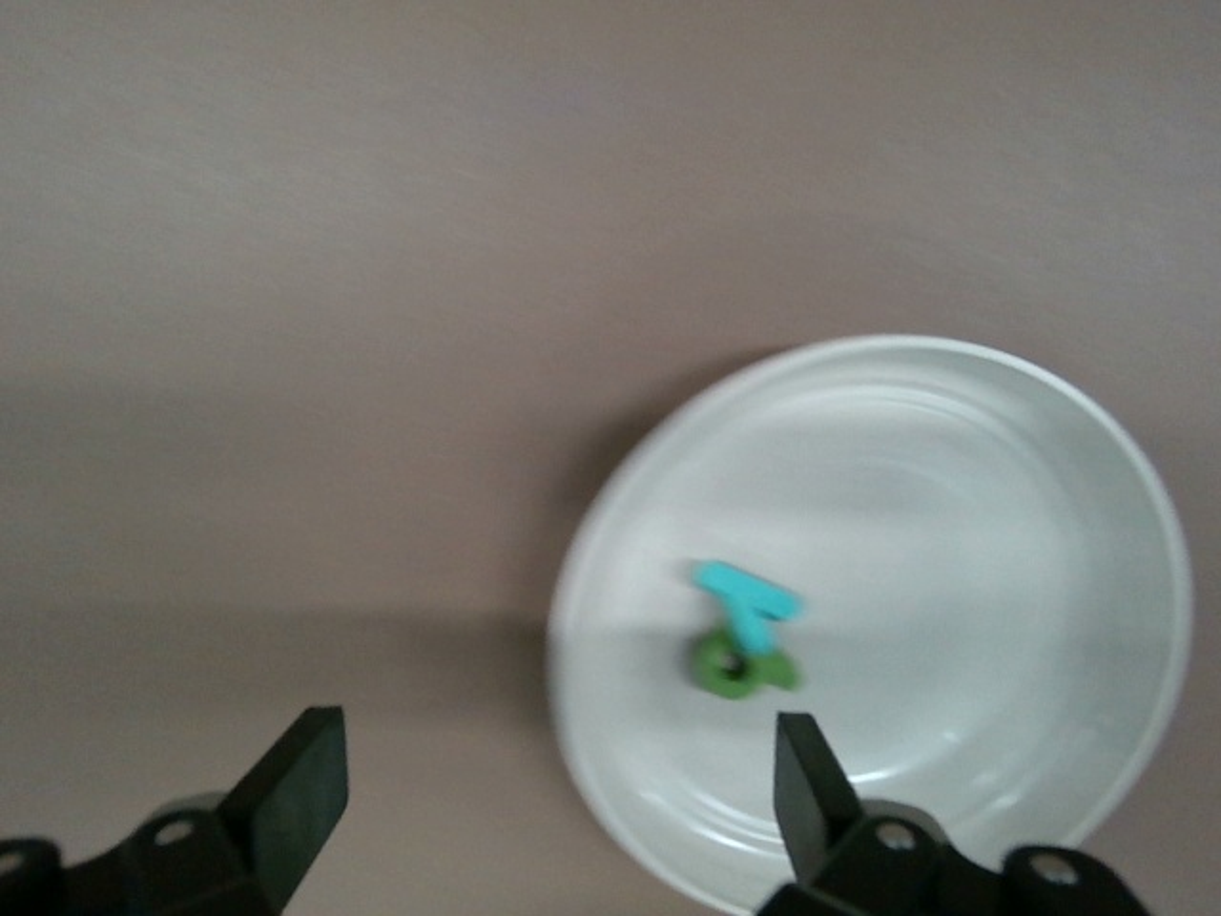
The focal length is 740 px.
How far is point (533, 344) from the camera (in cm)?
22.8
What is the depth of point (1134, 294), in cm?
23.4
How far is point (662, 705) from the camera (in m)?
0.248
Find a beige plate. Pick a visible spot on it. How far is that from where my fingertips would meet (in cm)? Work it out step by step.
Where the fingertips would meet: pixel (566, 729), depth ≈ 16.4 cm
Beige plate: pixel (994, 573), depth ≈ 24.5 cm
Ahead = object depth - fingertip depth = 24.5 - 16.4 = 8.1 cm
Right of the fingertips ≈ 13.8 cm
Down from the fingertips ≈ -2.2 cm
Distance = √(ahead² + right² + down²) = √(8.1² + 13.8² + (-2.2)²) = 16.2 cm
